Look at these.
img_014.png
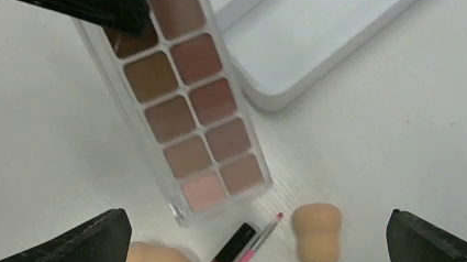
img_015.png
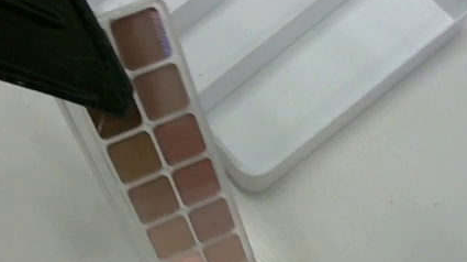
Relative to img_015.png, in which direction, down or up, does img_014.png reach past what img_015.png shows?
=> down
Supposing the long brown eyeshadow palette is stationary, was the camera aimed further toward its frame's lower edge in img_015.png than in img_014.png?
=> no
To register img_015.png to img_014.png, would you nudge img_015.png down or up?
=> up
